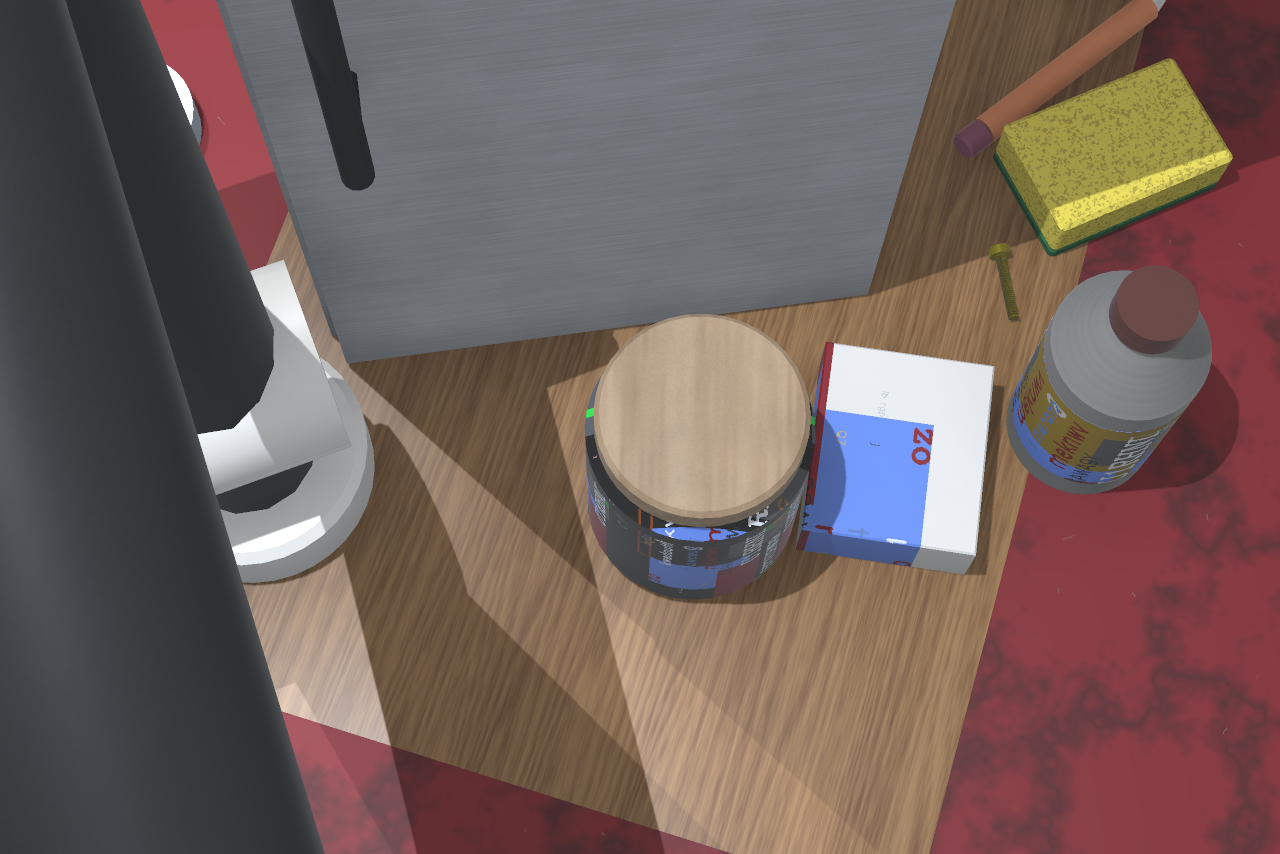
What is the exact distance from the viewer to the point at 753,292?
86.5cm

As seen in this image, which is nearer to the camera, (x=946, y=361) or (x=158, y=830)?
(x=158, y=830)

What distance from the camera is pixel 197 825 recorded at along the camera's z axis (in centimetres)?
32.9

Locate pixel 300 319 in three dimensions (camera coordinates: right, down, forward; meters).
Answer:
(-0.122, -0.039, 0.734)

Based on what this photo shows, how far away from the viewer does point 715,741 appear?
2.701 feet

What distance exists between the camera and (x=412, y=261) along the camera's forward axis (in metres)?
0.785

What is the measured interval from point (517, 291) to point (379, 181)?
0.396 ft

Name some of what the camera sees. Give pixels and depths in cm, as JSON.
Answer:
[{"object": "sponge", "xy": [1111, 156], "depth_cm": 88.0}, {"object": "jar", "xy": [697, 455], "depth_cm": 74.6}]

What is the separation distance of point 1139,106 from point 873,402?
184 millimetres

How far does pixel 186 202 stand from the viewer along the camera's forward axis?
609 millimetres

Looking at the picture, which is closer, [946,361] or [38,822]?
[38,822]

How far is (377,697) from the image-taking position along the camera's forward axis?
82.7 cm

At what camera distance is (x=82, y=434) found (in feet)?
1.076

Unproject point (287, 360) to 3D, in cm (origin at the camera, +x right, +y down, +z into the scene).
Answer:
(-12.6, -2.4, 73.2)

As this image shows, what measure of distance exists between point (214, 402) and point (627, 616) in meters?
0.212

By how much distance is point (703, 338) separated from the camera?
0.762m

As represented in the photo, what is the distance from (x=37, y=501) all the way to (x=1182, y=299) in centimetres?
51.7

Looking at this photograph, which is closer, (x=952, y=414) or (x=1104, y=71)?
(x=952, y=414)
